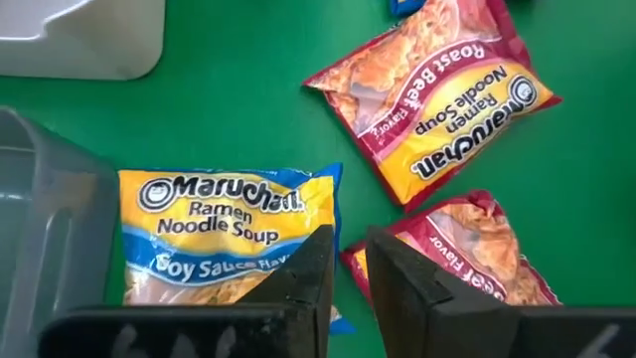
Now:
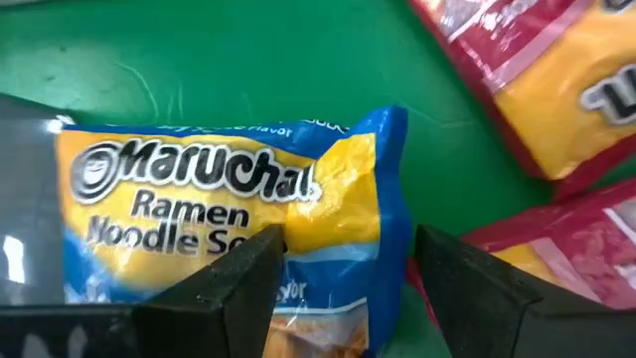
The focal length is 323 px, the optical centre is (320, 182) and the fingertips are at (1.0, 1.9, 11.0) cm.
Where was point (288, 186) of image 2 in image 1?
[276, 204]
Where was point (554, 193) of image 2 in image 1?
[404, 210]
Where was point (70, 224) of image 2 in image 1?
[141, 225]
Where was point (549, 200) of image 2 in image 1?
[403, 213]
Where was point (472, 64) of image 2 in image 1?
[367, 149]
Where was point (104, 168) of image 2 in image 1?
[165, 191]
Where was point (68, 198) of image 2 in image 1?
[138, 210]
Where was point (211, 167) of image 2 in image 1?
[235, 188]
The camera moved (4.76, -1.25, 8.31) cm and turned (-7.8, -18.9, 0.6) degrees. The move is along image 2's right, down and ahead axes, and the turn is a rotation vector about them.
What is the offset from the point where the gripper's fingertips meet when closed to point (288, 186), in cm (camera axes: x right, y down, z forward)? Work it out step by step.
Same point in image 1: (276, 204)
Lens distortion: small
With the camera's turn undone = (276, 204) rotated by (7.8, 18.9, -0.6) degrees = (384, 159)
Shift in x = 384 - 288 = 96 px
Pixels from centre = 384 - 320 = 64 px
Depth = (focal length · move right - pixels from centre · move ahead) / shift = (323 · 4.76 - 64 · 8.31) / 96 = (1537.48 - 531.84) / 96 = 1005.64 / 96 = 10.5 cm
Right of the camera = (x - centre x) · depth / focal length = (288 - 320) · 10.5 / 323 = -1.0 cm
Down from the camera = (y - centre y) · depth / focal length = (186 - 182) · 10.5 / 323 = 0.1 cm
From the fingertips = (right, down, depth) - fingertips = (-1.0, 0.1, 10.5) - (1.0, 1.9, 11.0) = (-2.0, -1.8, -0.5) cm
Is that point where the fingertips would close? no
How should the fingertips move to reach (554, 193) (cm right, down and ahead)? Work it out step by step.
Same point in image 1: (404, 210)
Lens distortion: small
With the camera's turn undone = (404, 210) rotated by (7.8, 18.9, -0.6) degrees = (533, 165)
Shift in y = 165 - 193 = -28 px
Pixels from centre = 165 - 182 = -17 px
Depth = (focal length · move down - pixels from centre · move ahead) / shift = (323 · (-1.25) - (-17) · 8.31) / (-28) = (-403.75 - (-141.27)) / (-28) = -262.48 / (-28) = 9.4 cm
Right of the camera = (x - centre x) · depth / focal length = (554 - 320) · 9.4 / 323 = 6.8 cm
Down from the camera = (y - centre y) · depth / focal length = (193 - 182) · 9.4 / 323 = 0.3 cm
From the fingertips = (right, down, depth) - fingertips = (6.8, 0.3, 9.4) - (1.0, 1.9, 11.0) = (5.8, -1.6, -1.6) cm
Is that point where the fingertips would close? no
